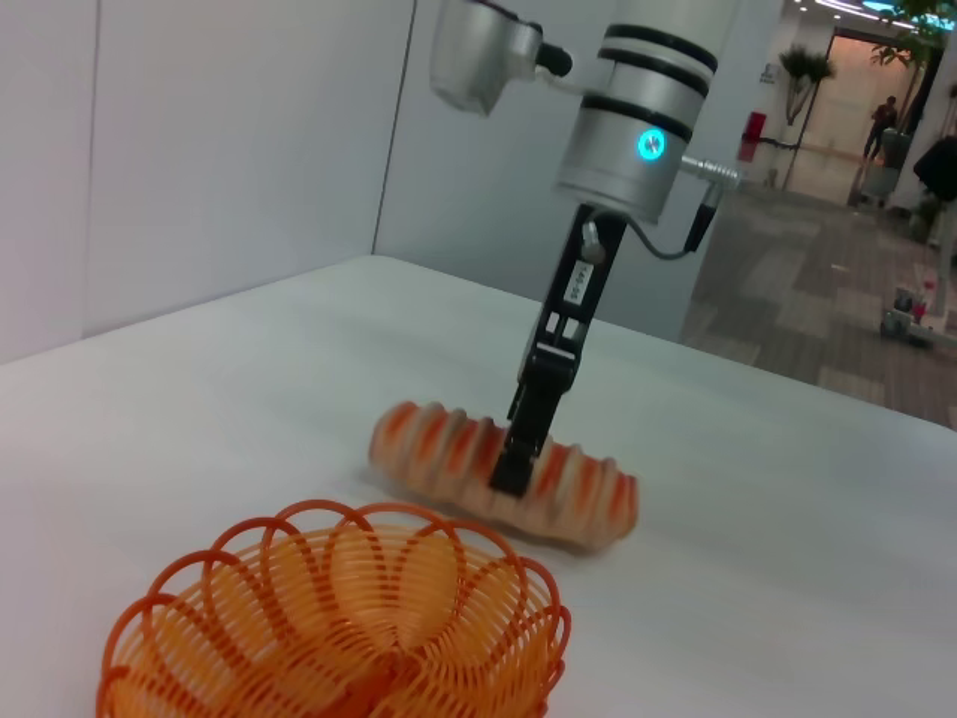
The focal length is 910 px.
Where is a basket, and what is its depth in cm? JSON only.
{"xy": [361, 617], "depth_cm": 34.9}
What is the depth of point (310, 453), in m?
0.492
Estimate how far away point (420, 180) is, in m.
0.889
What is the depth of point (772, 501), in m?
0.546
